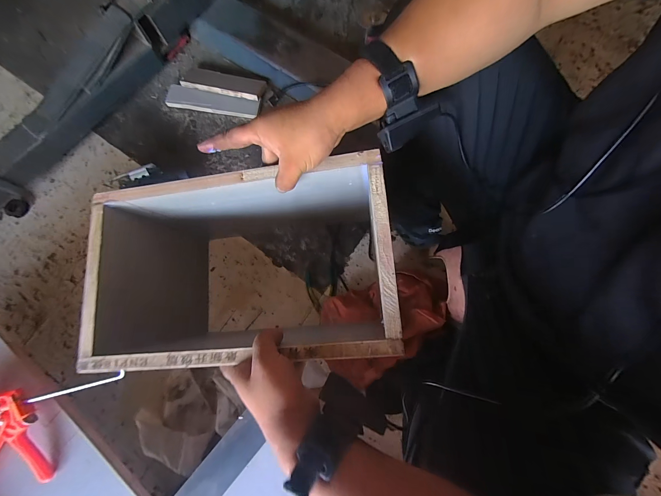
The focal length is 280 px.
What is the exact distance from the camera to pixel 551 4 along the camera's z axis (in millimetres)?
254

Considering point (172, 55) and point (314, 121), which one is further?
point (172, 55)

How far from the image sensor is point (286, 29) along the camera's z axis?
875 mm

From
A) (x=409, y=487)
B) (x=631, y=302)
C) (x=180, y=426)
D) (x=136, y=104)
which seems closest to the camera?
(x=631, y=302)

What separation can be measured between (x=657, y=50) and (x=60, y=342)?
1.145m

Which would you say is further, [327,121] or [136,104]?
[136,104]

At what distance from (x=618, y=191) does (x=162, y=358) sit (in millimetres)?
469

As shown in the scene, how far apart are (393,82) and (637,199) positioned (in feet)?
0.716

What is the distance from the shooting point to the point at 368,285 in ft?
2.434

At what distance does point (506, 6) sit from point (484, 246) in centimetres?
25.2

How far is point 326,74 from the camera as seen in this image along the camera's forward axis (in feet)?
2.839

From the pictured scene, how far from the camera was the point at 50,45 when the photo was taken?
0.921 meters

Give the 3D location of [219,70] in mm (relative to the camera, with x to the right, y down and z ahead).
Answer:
(-346, -551, 885)

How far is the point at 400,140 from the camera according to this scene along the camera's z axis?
0.318 m

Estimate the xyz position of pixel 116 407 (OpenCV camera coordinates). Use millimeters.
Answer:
(-549, 410, 730)

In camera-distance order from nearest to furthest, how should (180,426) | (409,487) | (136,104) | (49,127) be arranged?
(409,487), (180,426), (49,127), (136,104)

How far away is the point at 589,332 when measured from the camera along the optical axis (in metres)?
0.252

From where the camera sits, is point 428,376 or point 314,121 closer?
point 314,121

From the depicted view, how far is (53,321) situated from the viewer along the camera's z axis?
2.470 ft

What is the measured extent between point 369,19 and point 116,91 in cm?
76.7

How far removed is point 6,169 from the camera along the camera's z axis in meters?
0.734

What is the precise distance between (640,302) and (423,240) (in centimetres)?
50.6

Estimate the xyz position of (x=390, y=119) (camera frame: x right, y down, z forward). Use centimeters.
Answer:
(6.7, -14.3, 31.6)
